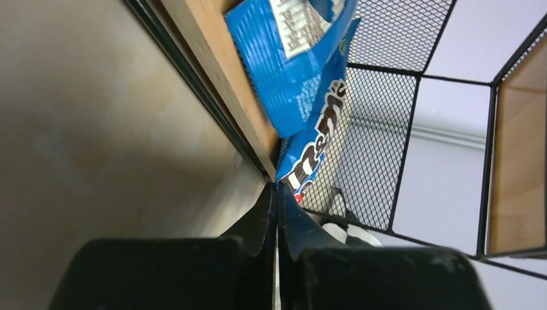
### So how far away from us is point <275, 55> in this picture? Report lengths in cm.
~9.5 centimetres

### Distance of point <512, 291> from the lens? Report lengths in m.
~0.679 metres

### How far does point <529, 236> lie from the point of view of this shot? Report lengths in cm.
~16.2 centimetres

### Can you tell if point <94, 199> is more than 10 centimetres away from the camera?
nope

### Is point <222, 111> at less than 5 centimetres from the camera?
nope

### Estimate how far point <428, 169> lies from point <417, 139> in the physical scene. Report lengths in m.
~0.093 metres

